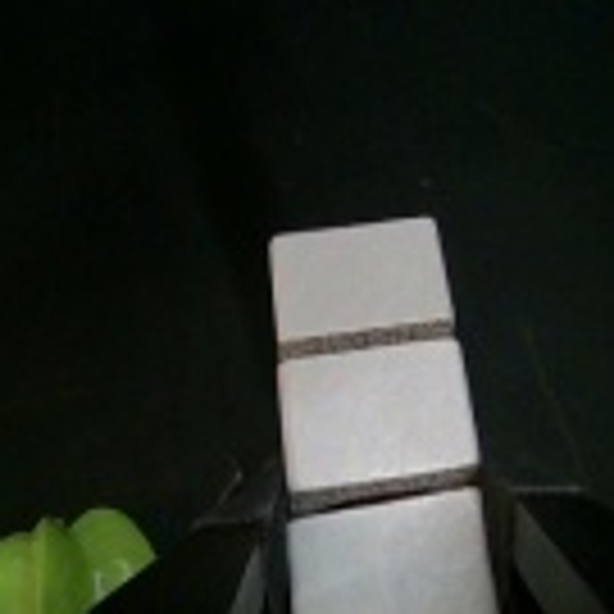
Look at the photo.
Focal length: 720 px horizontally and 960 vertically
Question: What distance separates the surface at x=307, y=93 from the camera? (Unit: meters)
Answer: 0.239 meters

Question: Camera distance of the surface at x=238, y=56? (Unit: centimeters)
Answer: 24.7 centimeters

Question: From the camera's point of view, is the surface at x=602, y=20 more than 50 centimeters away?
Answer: no

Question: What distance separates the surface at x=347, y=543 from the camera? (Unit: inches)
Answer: 4.7 inches

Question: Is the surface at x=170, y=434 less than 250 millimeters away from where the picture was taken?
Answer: yes

